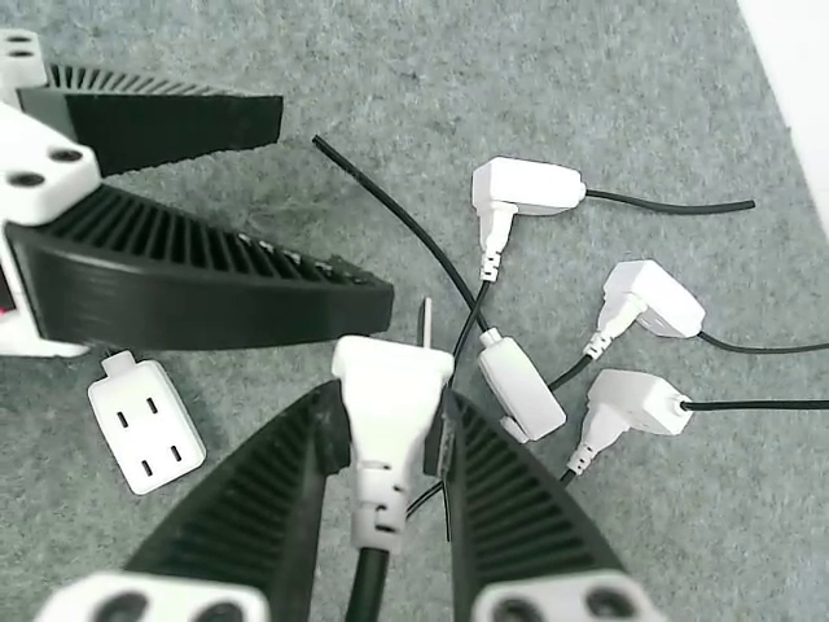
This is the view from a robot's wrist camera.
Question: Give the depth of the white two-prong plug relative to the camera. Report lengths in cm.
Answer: 12.9 centimeters

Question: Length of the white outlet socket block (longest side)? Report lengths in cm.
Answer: 5.8 centimeters

